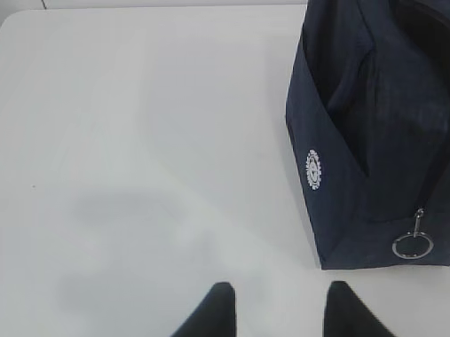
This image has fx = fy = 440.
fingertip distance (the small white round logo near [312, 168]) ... 25.0 cm.
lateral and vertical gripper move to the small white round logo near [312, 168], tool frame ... Right 3.0 cm; down 3.3 cm.
